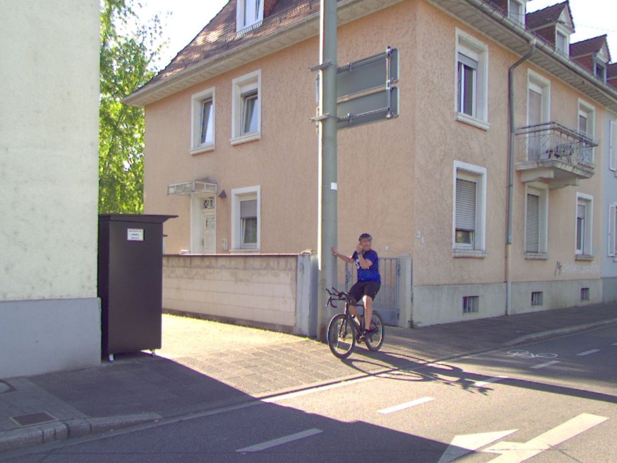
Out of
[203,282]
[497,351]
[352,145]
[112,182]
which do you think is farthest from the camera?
[112,182]

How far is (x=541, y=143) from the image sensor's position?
18.2 meters

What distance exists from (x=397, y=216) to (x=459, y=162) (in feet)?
7.73

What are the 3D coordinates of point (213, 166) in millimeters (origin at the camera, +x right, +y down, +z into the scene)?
(-3128, -2023, 17577)

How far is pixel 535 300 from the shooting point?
17.1 meters

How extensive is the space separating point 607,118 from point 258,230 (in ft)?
47.8

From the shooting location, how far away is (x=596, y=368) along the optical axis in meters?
8.54

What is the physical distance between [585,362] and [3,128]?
8917 millimetres

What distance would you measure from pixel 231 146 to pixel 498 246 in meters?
8.18

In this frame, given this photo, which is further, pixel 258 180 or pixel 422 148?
pixel 258 180

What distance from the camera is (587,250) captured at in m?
21.3

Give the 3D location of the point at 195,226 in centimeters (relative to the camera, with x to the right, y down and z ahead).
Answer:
(-388, -19, 1828)

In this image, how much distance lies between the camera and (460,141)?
1408 centimetres

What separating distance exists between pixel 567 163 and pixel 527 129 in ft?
4.73

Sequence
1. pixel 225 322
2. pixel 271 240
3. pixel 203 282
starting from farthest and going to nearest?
1. pixel 271 240
2. pixel 203 282
3. pixel 225 322

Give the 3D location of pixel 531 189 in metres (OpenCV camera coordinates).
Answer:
(6.47, -1.18, 17.26)

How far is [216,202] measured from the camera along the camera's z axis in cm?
1742

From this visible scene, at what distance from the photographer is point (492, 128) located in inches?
602

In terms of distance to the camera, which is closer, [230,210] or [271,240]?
[271,240]

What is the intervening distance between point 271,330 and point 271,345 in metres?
1.48

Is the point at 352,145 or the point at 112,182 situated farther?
the point at 112,182

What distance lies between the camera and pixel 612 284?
22.5m

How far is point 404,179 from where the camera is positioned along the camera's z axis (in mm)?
12820
